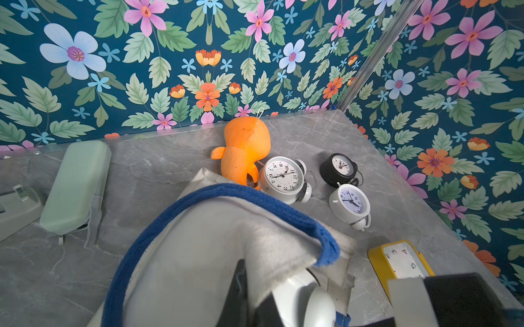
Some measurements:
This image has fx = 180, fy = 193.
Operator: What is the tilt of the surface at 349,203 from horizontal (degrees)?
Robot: About 9 deg.
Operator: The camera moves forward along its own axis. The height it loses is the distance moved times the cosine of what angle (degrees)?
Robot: About 41 deg.
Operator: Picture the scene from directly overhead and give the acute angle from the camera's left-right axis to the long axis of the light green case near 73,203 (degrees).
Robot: About 79 deg.
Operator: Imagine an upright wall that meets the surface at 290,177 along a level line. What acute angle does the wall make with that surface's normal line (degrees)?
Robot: About 6 deg.
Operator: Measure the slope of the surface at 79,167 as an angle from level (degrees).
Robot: About 7 deg.
